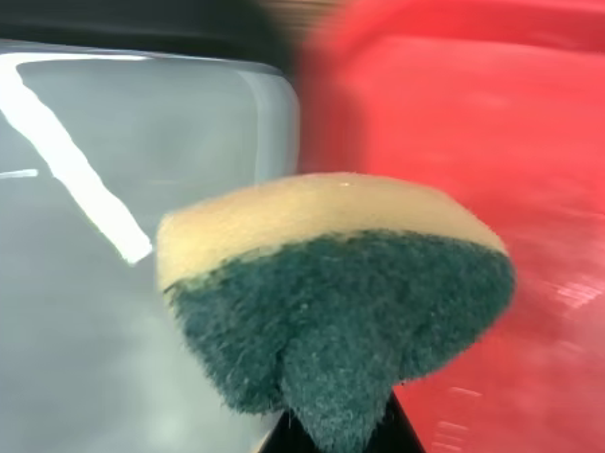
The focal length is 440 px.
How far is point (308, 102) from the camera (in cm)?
15.8
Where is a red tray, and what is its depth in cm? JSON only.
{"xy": [577, 110], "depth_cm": 16.9}
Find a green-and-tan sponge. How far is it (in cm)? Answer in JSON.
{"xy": [335, 274], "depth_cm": 6.9}
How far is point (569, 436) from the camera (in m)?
0.175
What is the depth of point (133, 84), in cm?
15.2
